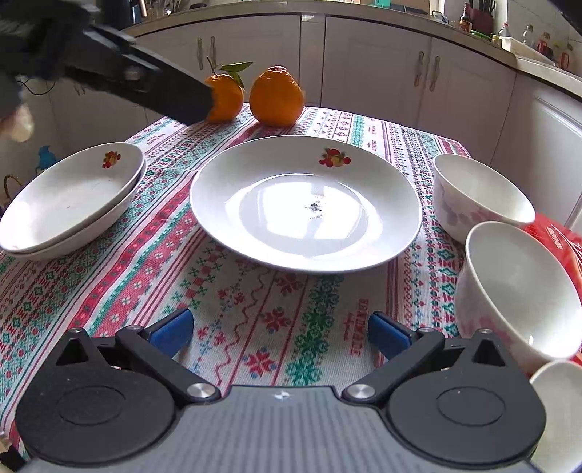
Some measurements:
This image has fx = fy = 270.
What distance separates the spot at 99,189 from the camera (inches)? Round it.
10 inches
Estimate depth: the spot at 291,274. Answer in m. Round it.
0.18 meters
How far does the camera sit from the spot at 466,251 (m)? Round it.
0.13 meters
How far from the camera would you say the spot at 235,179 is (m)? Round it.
0.24 meters
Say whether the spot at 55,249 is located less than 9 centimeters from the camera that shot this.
no
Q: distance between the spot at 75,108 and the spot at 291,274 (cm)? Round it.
177 centimeters
